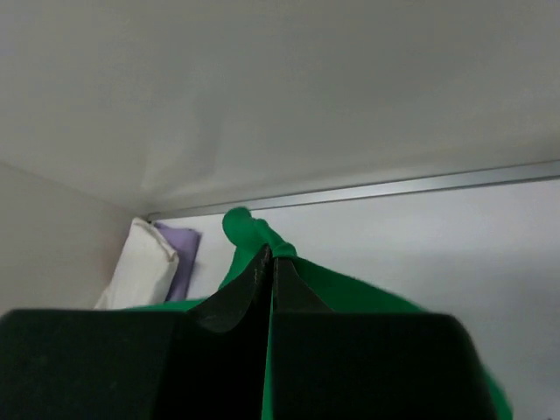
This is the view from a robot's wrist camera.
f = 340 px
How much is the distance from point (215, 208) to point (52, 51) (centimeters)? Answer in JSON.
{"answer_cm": 47.6}
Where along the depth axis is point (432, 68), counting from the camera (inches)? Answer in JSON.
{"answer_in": 12.8}
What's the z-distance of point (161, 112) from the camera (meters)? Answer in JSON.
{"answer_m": 0.446}
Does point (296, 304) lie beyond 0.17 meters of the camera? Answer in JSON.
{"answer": false}
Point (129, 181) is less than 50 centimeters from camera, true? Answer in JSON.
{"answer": false}
